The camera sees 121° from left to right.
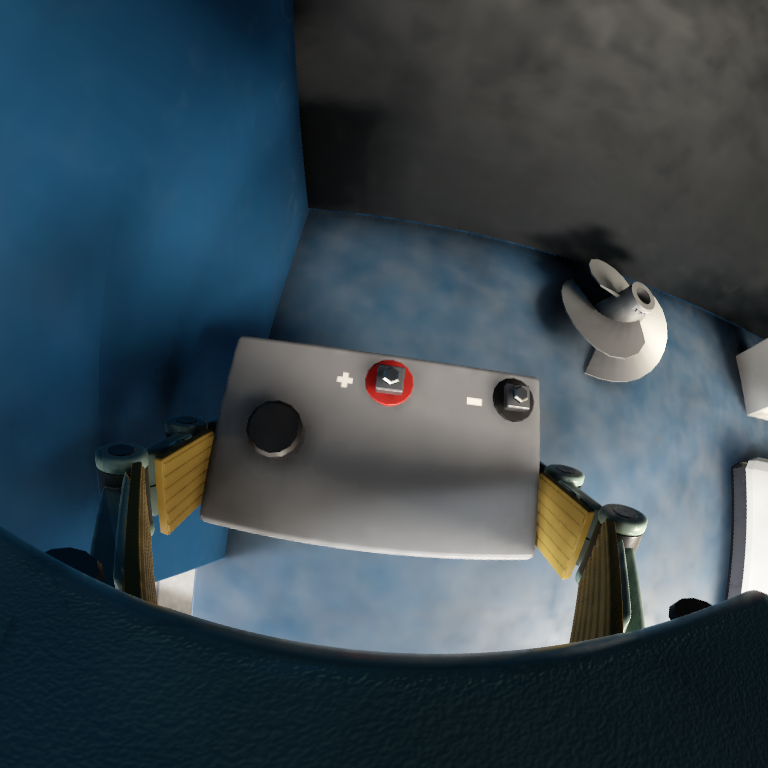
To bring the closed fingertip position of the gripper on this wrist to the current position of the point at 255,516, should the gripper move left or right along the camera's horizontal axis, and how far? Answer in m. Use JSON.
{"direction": "left", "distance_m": 0.049}

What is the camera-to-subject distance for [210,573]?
0.278m

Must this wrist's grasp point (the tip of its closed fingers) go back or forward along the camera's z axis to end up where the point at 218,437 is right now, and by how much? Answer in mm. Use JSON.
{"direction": "back", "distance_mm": 47}

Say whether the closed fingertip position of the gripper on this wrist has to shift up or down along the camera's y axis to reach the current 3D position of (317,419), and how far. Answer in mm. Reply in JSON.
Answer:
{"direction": "up", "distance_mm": 27}

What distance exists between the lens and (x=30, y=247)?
67mm

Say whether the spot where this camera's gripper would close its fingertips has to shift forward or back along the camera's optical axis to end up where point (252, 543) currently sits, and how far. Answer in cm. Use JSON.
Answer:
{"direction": "forward", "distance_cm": 9.7}

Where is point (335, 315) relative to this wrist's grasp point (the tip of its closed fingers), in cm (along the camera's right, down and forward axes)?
(-4.6, -11.4, 17.9)

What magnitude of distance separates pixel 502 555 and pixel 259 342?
0.148 m

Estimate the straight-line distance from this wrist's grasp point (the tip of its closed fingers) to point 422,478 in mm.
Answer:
50

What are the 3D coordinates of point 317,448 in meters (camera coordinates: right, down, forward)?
(-0.028, 0.027, 0.151)

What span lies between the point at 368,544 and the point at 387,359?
83 mm

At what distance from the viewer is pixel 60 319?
88mm

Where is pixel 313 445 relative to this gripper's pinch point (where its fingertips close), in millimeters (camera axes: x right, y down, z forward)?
(-25, -16, -44)

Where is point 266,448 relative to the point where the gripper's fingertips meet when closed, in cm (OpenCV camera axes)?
(-4.2, -1.6, -5.8)

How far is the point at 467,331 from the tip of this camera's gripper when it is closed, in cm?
23.1

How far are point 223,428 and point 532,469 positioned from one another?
0.465ft

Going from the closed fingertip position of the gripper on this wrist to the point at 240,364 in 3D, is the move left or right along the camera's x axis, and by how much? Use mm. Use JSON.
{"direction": "left", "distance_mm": 62}

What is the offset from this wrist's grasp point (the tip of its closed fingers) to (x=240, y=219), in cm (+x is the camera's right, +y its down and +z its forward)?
(-9.8, -16.0, 3.2)

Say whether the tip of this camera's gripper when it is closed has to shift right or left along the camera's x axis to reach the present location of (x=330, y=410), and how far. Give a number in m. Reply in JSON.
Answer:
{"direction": "left", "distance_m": 0.019}

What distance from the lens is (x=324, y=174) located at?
358mm
